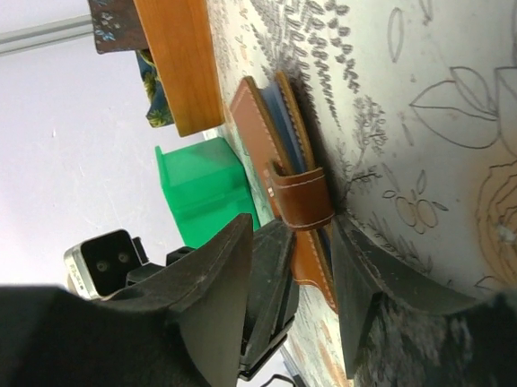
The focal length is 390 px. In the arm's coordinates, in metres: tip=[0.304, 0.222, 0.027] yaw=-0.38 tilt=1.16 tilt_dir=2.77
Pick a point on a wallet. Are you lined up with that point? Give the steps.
Wallet: pixel (265, 109)
Where the gripper would land if lowered vertically: (347, 202)
Error right in the image ≈ -0.044 m
Error up in the image ≈ 0.019 m
Image right, in the arm's axes = (cos(yaw), sin(yaw)) = (cos(-0.38), sin(-0.38)) = (0.929, -0.371)
Image up, in the arm's axes = (-sin(yaw), cos(yaw)) = (0.371, 0.929)
Move = error right · image right + error up · image up = -0.044 · (0.929, -0.371) + 0.019 · (0.371, 0.929) = (-0.034, 0.034) m
Target = tip + move = (0.304, 0.222) + (-0.034, 0.034) = (0.270, 0.256) m
Distance to move = √((-0.034)² + 0.034²) = 0.048 m
Lined up (within 0.02 m)? 0.048 ≥ 0.02, so no
